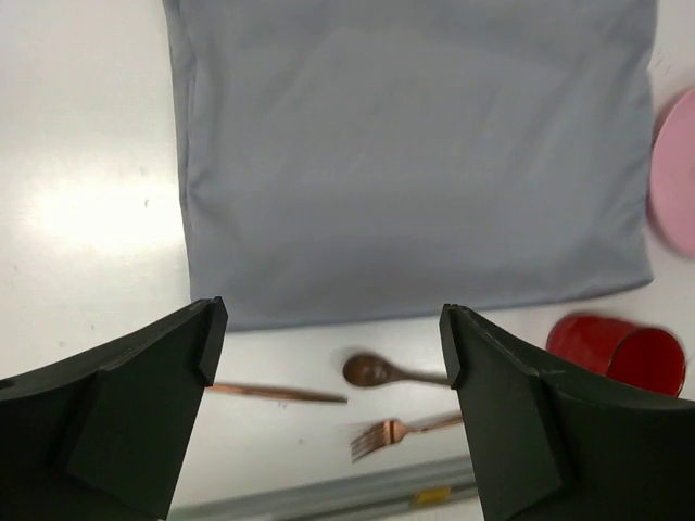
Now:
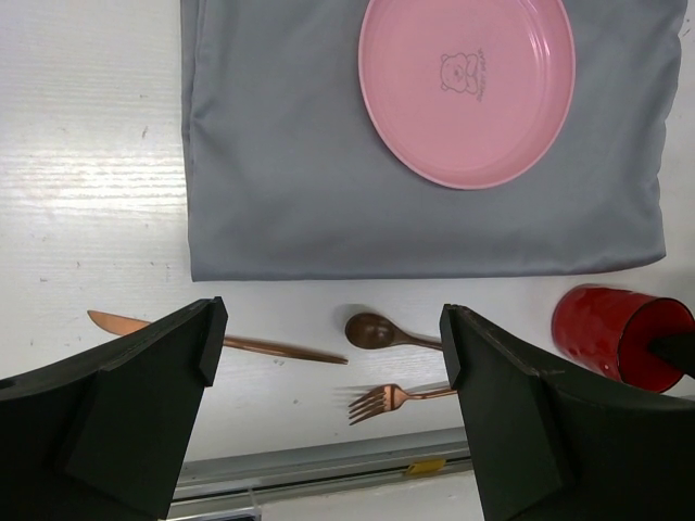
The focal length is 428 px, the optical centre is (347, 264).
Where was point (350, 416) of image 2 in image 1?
[353, 452]
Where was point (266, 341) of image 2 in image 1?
[269, 386]
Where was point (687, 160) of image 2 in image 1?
[670, 183]
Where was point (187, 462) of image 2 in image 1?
[201, 504]
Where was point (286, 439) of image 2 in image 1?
[293, 477]
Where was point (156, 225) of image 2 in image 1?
[161, 286]
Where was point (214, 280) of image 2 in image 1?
hidden
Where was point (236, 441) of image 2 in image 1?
[246, 481]
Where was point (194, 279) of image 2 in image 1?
hidden
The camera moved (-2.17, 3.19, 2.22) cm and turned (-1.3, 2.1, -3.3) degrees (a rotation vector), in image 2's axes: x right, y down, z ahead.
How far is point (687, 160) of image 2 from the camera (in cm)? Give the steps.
In image 1: (670, 183)
Lens distortion: small
With the camera's turn undone = (670, 183) rotated by (1.3, -2.1, 3.3) degrees = (652, 193)
Parallax in x = 652 - 687 = -35 px
Pixels from centre = 652 - 347 = 305 px
Depth = (focal length * move right - pixels from centre * move ahead) / parallax = (428 * (-2.17) - 305 * 2.22) / (-35) = (-928.76 - 677.1) / (-35) = -1605.86 / (-35) = 45.9 cm
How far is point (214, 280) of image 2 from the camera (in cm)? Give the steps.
In image 1: hidden, so can't triangulate
Depth by eye ~ 33.8 cm
